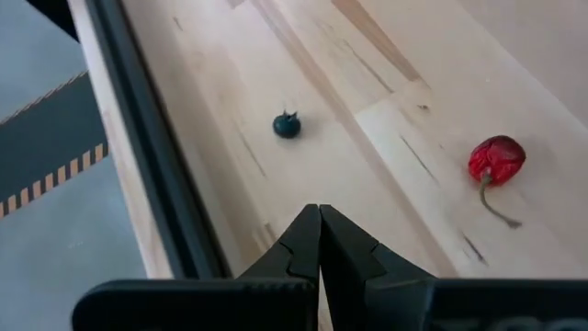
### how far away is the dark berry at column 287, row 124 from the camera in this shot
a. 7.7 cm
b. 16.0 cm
b

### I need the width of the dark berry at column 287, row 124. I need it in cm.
1.5 cm.

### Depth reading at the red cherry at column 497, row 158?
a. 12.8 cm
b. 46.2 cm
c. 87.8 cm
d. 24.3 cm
a

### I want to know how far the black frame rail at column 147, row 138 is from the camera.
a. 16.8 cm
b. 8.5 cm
a

